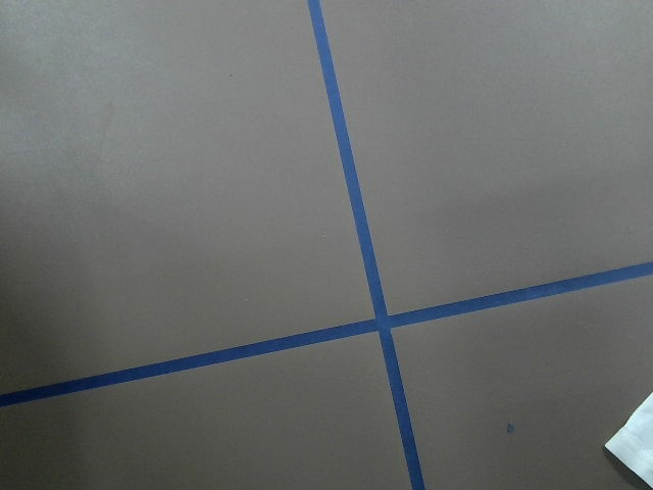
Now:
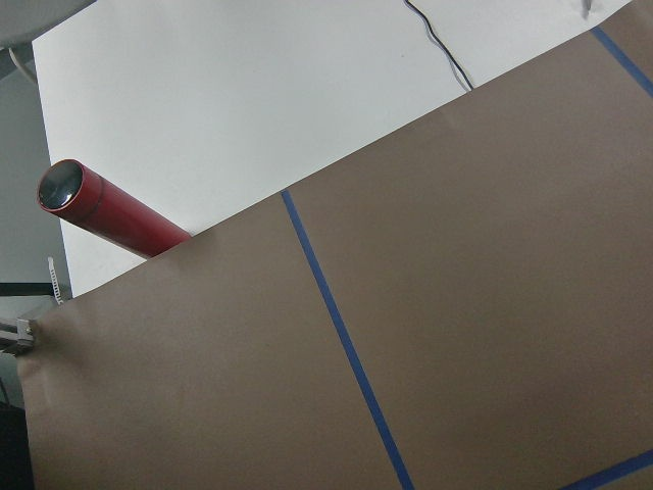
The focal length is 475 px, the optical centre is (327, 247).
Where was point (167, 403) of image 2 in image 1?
[88, 120]
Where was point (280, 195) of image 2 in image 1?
out of view
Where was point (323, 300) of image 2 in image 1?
[313, 33]
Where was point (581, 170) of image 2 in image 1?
out of view
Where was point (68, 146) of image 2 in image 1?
out of view
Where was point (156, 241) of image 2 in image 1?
out of view
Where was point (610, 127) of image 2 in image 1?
out of view
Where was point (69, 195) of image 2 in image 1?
out of view
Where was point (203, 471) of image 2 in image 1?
[127, 205]
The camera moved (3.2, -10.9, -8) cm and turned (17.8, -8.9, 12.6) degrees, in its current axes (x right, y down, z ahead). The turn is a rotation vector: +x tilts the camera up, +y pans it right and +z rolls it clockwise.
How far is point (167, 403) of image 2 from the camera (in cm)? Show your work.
Match in image 1: (88, 120)
Lens distortion: small
With the camera's turn undone = (88, 120) rotated by (-17.8, 8.9, -12.6) degrees = (173, 315)
Shift in y = 315 - 403 = -88 px
Pixels from centre = 315 - 247 = 68 px
Depth = (focal length * move down - pixels from centre * move ahead) / shift = (475 * (-10.9) - 68 * (-8)) / (-88) = (-5177.5 - (-544)) / (-88) = -4633.5 / (-88) = 52.7 cm
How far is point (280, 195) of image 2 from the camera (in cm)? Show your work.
Match in image 1: out of view, so can't triangulate
Depth: about 57.7 cm
